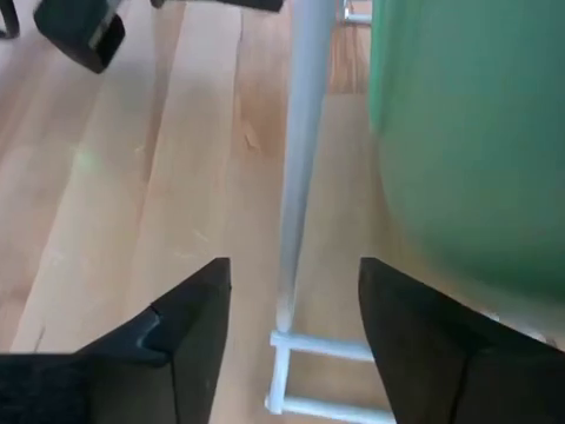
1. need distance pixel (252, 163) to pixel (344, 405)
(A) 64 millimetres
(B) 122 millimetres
B
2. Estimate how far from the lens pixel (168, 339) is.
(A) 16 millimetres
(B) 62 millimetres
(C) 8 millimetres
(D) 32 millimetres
B
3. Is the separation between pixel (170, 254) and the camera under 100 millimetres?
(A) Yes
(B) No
B
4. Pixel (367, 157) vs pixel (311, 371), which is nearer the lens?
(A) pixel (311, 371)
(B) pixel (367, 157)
A
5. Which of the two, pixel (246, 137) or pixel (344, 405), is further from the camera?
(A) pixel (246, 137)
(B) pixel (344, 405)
A
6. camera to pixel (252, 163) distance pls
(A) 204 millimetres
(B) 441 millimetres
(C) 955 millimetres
A
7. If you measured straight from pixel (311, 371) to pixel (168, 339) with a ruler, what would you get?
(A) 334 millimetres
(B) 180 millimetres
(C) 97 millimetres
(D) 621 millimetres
C
